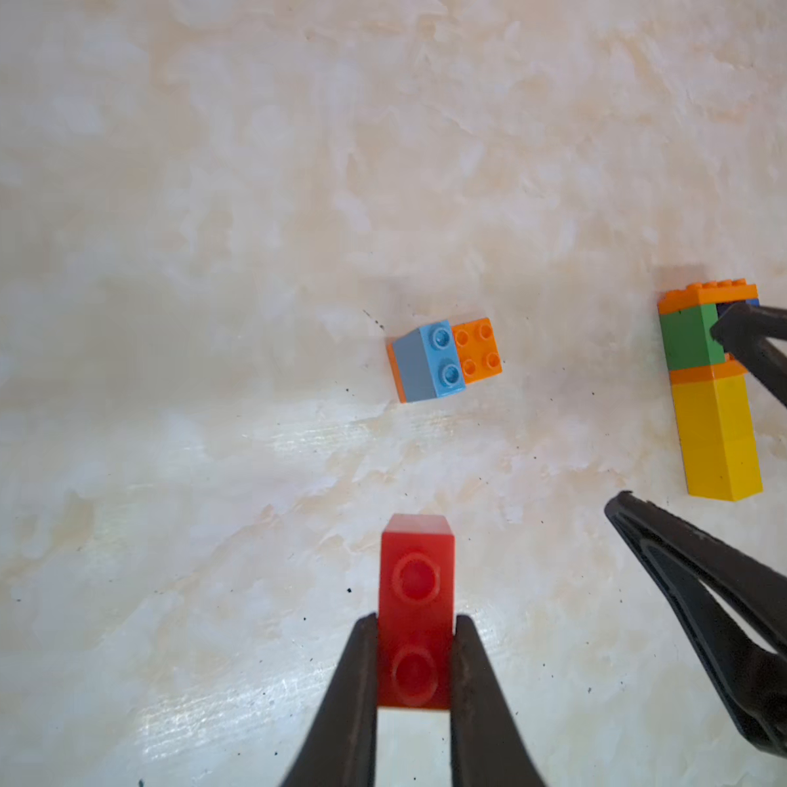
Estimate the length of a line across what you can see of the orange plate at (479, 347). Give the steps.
Actual span ≈ 2.9 cm
Edges: (470, 322), (484, 378)
Apparent span = √((484 - 470)² + (378 - 322)²) = 58 px
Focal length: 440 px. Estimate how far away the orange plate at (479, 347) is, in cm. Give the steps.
Depth = focal length × actual span / apparent span = 440 × 2.9 / 58 = 22.0 cm
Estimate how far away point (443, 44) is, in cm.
27.5
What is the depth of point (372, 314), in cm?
24.2
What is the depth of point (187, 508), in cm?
20.1
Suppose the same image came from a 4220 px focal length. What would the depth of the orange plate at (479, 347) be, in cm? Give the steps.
Depth = focal length × actual span / apparent span = 4220 × 2.9 / 58 = 211.0 cm
